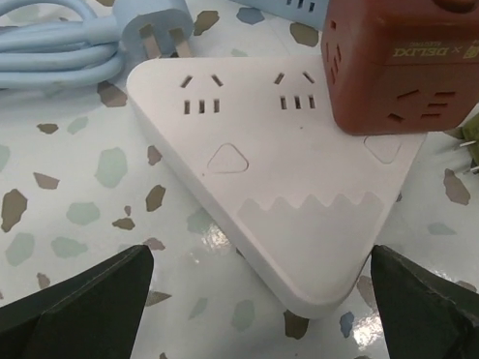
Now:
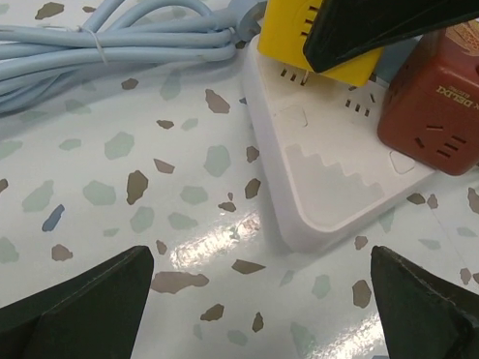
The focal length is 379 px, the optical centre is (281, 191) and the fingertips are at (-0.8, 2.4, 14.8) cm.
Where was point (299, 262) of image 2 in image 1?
[215, 287]
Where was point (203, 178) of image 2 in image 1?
[94, 191]
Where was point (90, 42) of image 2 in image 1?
out of view
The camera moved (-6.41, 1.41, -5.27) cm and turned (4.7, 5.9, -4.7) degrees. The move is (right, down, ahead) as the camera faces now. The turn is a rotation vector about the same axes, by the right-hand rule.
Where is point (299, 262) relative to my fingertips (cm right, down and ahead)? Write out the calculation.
Match in image 1: (215, 287)
Lens distortion: small
Corrected for the turn = (215, 287) rotated by (-4.7, -5.9, 4.7) degrees = (162, 316)
Shift in x = 162 - 299 = -137 px
Pixels from centre = 162 - 281 = -119 px
Depth = (focal length * move right - pixels from centre * move ahead) / shift = (379 * (-6.41) - (-119) * (-5.27)) / (-137) = (-2429.39 - 627.13) / (-137) = -3056.52 / (-137) = 22.3 cm
Right of the camera = (x - centre x) * depth / focal length = (299 - 281) * 22.3 / 379 = 1.1 cm
Down from the camera = (y - centre y) * depth / focal length = (262 - 191) * 22.3 / 379 = 4.2 cm
Offset = (right, down, depth) - fingertips = (1.1, 4.2, 22.3) - (-0.8, 2.4, 14.8) = (1.9, 1.8, 7.5) cm
Between the fingers? no
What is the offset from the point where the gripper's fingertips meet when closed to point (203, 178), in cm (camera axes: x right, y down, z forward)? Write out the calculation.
Match in image 1: (94, 191)
Lens distortion: small
Corrected for the turn = (94, 191) rotated by (-4.7, -5.9, 4.7) degrees = (42, 205)
Shift in x = 42 - 203 = -161 px
Pixels from centre = 42 - 281 = -239 px
Depth = (focal length * move right - pixels from centre * move ahead) / shift = (379 * (-6.41) - (-239) * (-5.27)) / (-161) = (-2429.39 - 1259.53) / (-161) = -3688.92 / (-161) = 22.9 cm
Right of the camera = (x - centre x) * depth / focal length = (203 - 281) * 22.9 / 379 = -4.7 cm
Down from the camera = (y - centre y) * depth / focal length = (178 - 191) * 22.9 / 379 = -0.8 cm
Offset = (right, down, depth) - fingertips = (-4.7, -0.8, 22.9) - (-0.8, 2.4, 14.8) = (-3.9, -3.2, 8.1) cm
Between the fingers? no
